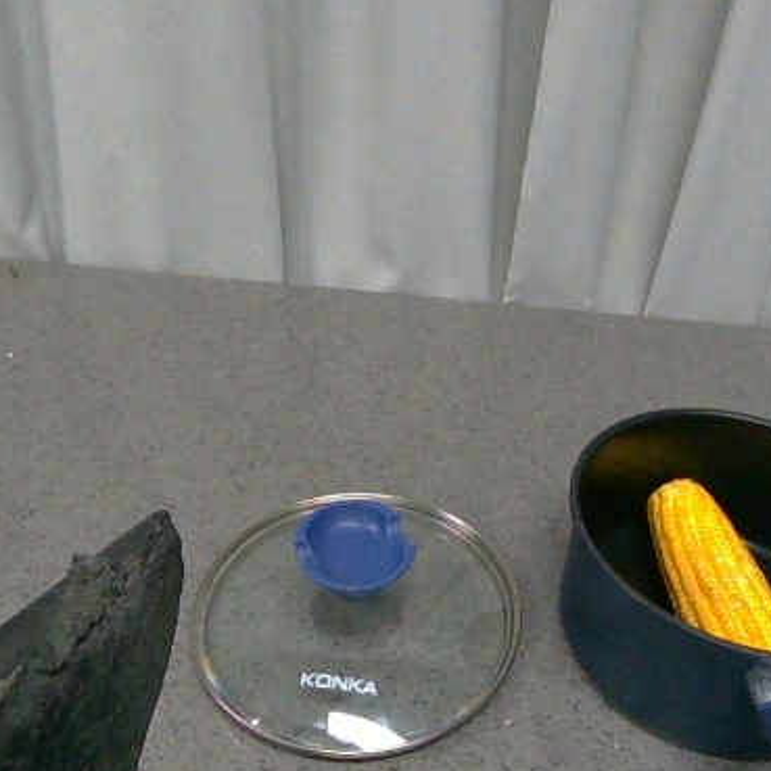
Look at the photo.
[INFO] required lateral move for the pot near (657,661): right
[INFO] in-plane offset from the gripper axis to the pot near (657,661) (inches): 3 to the right, then 8 down
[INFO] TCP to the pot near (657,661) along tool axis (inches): 7
